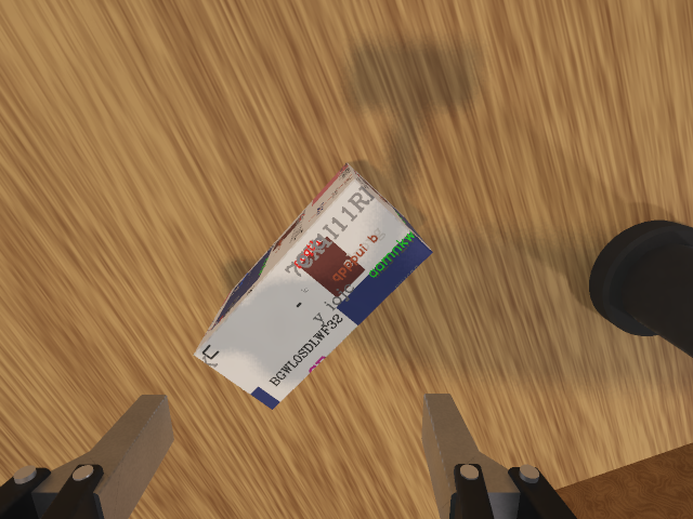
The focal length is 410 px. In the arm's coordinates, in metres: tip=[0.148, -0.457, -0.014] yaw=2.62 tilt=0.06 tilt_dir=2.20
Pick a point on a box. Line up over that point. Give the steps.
Box: pixel (312, 289)
Spot straight below the gripper: (307, 311)
Offset right in the image ≈ 0.003 m
Offset up in the image ≈ 0.012 m
Image right, in the arm's axes = (cos(yaw), sin(yaw)) = (cos(2.62), sin(2.62)) = (-0.867, 0.498)
Image up, in the arm's axes = (-sin(yaw), cos(yaw)) = (-0.498, -0.867)
Move = offset right × image right + offset up × image up = 0.003 × (-0.867, 0.498) + 0.012 × (-0.498, -0.867) = (-0.009, -0.009) m
Target = tip + move = (0.148, -0.457) + (-0.009, -0.009) = (0.139, -0.466) m
Length of the move = √((-0.009)² + (-0.009)²) = 0.013 m
Lined up before the move (within 0.02 m)? 0.013 < 0.02, so yes
